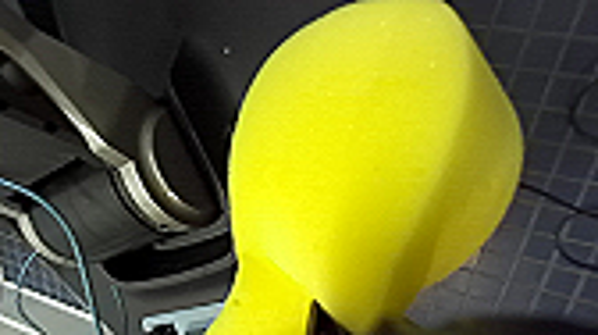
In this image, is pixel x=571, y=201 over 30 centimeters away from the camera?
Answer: Yep.
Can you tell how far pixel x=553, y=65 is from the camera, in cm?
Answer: Roughly 47.2 centimeters.
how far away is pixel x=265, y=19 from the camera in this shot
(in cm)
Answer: Roughly 28.1 centimeters.
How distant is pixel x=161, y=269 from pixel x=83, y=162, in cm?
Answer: Roughly 16.4 centimeters.
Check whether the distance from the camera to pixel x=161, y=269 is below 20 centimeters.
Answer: Nope.
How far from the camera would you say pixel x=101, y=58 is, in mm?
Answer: Roughly 399 millimeters.
